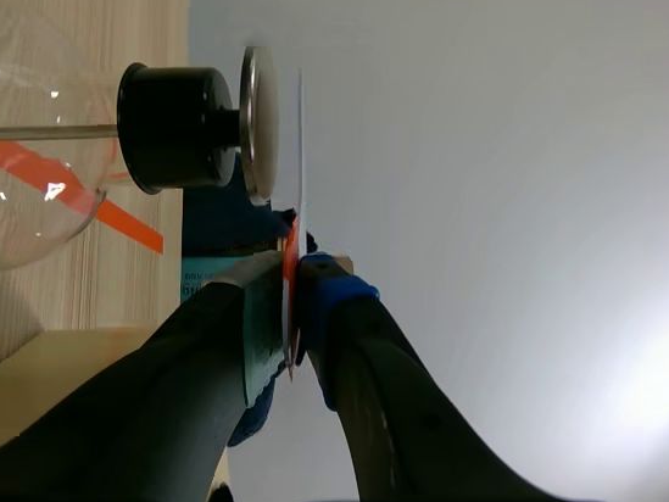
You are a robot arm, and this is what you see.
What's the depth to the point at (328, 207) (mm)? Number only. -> 1133
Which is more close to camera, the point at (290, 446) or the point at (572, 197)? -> point at (572, 197)
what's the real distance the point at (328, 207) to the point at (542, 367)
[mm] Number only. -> 859
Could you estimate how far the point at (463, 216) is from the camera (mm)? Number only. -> 1156
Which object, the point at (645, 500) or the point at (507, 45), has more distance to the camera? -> point at (645, 500)
